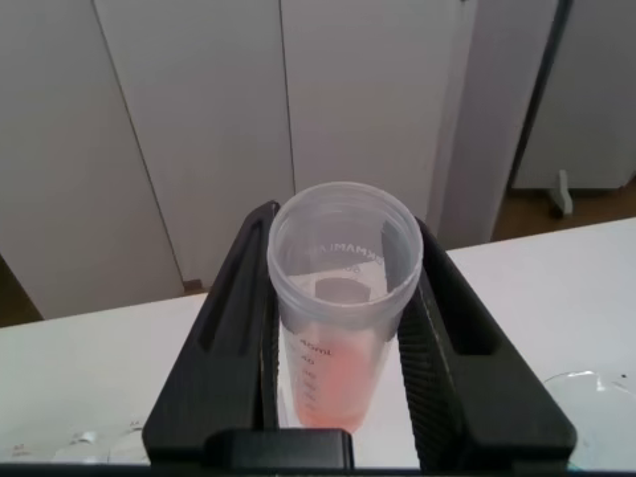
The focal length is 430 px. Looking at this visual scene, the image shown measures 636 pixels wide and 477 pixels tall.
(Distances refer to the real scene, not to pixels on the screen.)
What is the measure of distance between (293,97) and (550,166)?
1.07 m

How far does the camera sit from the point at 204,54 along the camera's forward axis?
96.5 centimetres

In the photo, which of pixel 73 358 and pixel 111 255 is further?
pixel 111 255

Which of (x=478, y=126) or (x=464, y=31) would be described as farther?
(x=478, y=126)

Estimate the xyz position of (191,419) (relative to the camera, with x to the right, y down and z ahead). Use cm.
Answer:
(-2.0, 2.8, 6.5)

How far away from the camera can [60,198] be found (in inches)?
38.61

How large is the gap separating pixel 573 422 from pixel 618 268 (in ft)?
0.66

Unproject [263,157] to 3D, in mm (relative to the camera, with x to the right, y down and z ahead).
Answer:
(-150, -221, 1156)

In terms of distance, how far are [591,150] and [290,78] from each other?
1166 millimetres

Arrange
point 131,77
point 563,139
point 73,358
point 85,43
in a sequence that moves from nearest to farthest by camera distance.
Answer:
point 73,358
point 85,43
point 131,77
point 563,139

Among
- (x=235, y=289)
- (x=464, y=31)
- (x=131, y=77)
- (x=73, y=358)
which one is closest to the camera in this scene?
(x=235, y=289)

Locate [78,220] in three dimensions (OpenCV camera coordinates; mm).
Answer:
(-601, -45, 1037)

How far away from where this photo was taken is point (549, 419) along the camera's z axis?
0.07m

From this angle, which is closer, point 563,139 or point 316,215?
point 316,215

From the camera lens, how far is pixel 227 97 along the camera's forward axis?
103.8cm

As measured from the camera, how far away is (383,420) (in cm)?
33.9

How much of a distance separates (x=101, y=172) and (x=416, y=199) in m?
0.78

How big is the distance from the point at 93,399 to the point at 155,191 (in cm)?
87.9

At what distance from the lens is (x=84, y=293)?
1136mm

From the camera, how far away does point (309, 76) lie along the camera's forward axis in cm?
100.7

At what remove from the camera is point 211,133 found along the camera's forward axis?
1.09 metres

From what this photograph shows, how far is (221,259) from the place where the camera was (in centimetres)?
134.1

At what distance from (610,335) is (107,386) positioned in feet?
1.48
